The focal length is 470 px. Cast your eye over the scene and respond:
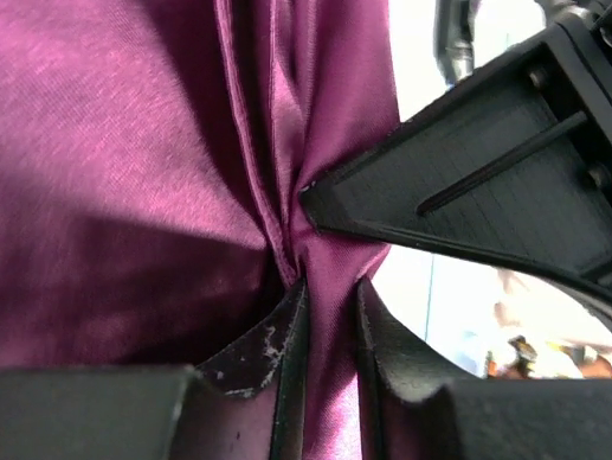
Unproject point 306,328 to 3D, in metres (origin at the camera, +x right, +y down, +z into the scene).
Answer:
(0.000, 0.028, 0.132)

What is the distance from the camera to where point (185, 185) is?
0.12m

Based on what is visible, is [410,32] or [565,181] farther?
[410,32]

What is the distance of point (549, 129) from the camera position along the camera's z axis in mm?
113

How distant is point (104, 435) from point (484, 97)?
0.399 ft

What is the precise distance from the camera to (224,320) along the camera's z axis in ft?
0.43

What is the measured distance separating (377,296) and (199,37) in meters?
0.08

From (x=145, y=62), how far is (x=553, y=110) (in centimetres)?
10.4

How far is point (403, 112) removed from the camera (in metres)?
0.24

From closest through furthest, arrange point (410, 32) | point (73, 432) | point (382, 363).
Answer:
point (73, 432), point (382, 363), point (410, 32)

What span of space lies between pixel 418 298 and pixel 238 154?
20.7cm

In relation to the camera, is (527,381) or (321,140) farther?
(321,140)

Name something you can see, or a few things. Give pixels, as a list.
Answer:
- napkin [91, 121]

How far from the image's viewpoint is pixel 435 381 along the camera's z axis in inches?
2.84

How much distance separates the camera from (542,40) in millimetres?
109

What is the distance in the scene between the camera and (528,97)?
0.12m

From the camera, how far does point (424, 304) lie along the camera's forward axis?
0.32 meters

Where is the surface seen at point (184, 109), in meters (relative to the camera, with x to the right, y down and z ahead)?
(-0.030, -0.030, 0.118)
